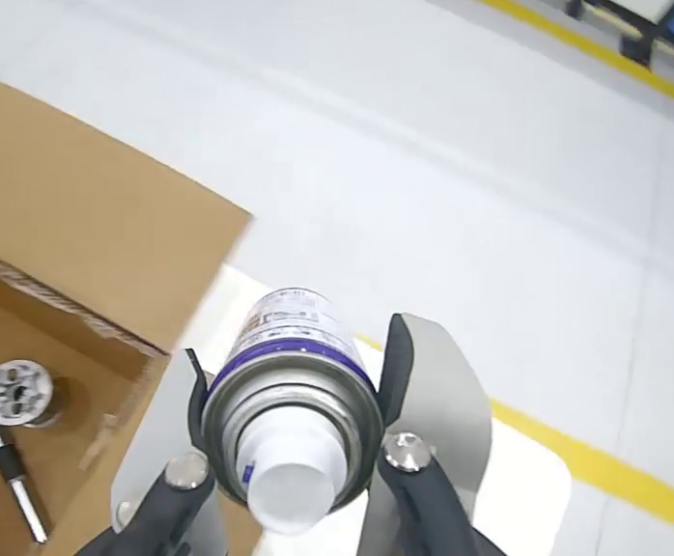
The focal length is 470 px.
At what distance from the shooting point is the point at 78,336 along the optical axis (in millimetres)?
364

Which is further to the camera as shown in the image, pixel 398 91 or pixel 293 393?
pixel 398 91

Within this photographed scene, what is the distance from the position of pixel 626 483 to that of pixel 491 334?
1.533ft

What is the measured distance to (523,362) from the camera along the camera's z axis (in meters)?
1.18

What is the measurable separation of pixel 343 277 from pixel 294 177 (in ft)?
1.09

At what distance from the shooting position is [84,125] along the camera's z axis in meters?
0.35

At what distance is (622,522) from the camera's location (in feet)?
3.36

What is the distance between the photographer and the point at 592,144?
5.323 feet

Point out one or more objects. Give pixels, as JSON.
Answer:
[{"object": "spray can", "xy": [291, 334]}]

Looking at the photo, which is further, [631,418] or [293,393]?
[631,418]

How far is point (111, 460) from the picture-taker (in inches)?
10.49

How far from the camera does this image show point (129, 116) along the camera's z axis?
1294mm

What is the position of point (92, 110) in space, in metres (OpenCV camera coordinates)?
(-0.670, -0.450, 1.278)

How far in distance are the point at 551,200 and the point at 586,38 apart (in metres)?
0.87

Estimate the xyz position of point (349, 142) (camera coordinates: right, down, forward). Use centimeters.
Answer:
(3.2, -38.7, 142.8)

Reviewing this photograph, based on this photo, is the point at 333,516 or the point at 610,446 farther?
the point at 610,446

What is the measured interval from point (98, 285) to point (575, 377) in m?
1.20

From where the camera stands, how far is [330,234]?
124.4cm
